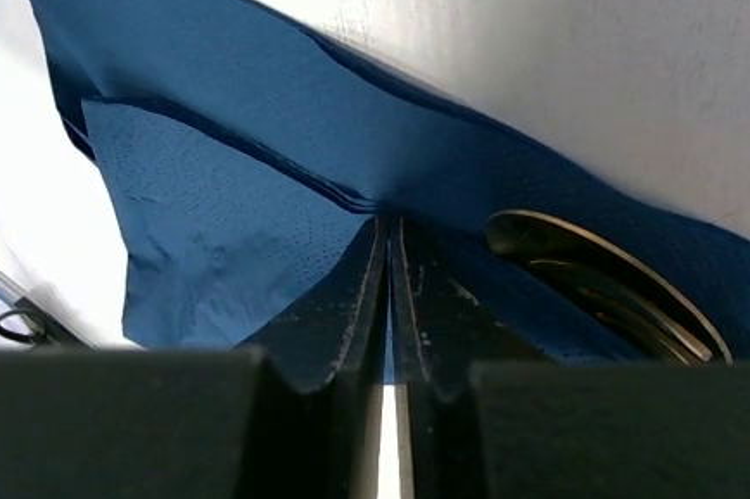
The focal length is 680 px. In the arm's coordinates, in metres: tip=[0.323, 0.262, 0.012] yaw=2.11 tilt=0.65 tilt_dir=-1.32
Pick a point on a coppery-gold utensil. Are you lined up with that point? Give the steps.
Coppery-gold utensil: pixel (600, 282)
Going straight down, the gripper lands at: (398, 224)
Error right in the image: about 0.046 m
Error up in the image: about 0.020 m (measured parallel to the ground, though from here the point appears below the landing spot)
Image right, in the arm's axes = (cos(yaw), sin(yaw)) = (cos(2.11), sin(2.11)) = (-0.513, 0.858)
Image up, in the arm's axes = (-sin(yaw), cos(yaw)) = (-0.858, -0.513)
Move = error right * image right + error up * image up = 0.046 * (-0.513, 0.858) + 0.020 * (-0.858, -0.513) = (-0.041, 0.029) m
Target = tip + move = (0.323, 0.262) + (-0.041, 0.029) = (0.282, 0.291) m
Length of the move = sqrt((-0.041)^2 + 0.029^2) = 0.050 m
Lined up (within 0.02 m)? 0.050 >= 0.02, so no
